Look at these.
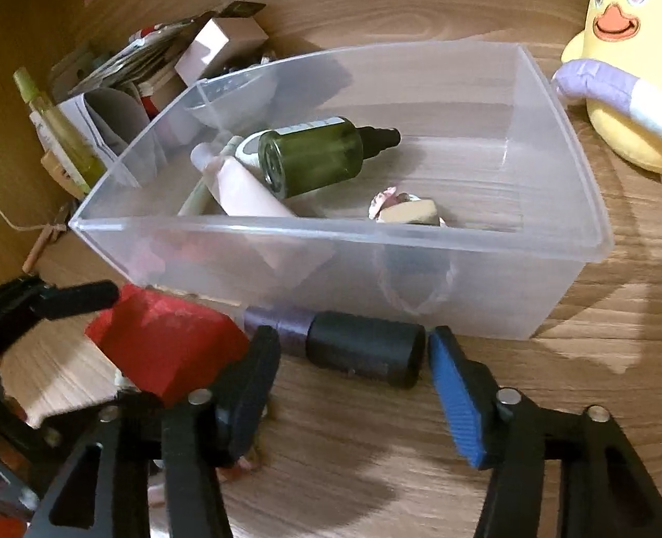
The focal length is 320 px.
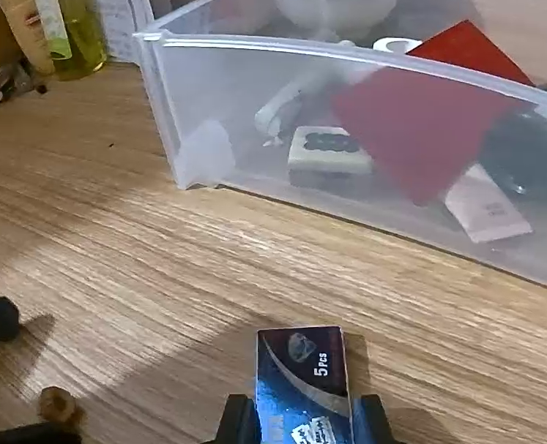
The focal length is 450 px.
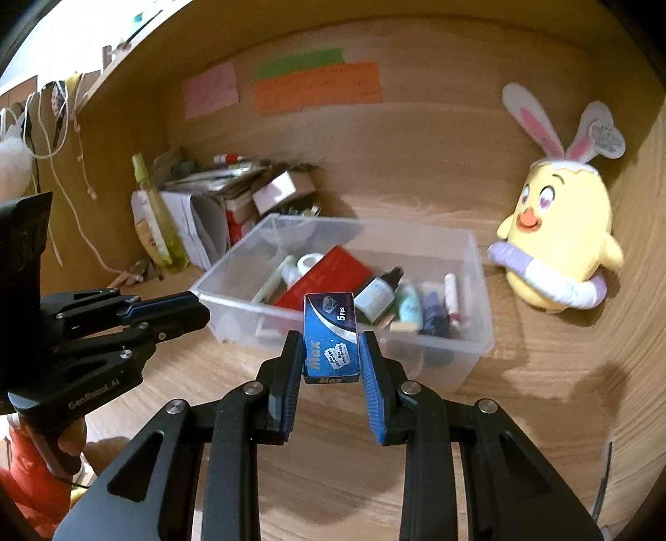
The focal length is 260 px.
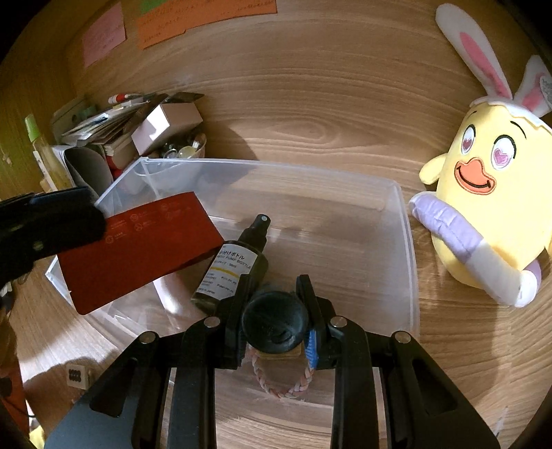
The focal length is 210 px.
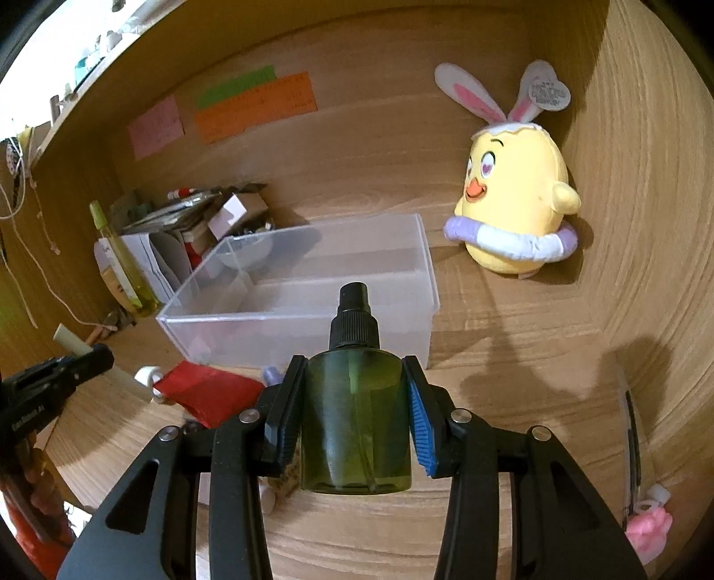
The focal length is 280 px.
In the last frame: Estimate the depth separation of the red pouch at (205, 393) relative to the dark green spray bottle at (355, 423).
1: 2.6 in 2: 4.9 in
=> 2: 4.9 in
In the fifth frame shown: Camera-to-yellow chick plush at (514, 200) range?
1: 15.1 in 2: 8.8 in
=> 2: 8.8 in
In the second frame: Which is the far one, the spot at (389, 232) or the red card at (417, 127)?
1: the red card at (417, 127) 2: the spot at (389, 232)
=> 2: the spot at (389, 232)
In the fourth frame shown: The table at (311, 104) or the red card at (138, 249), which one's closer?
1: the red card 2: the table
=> 1: the red card
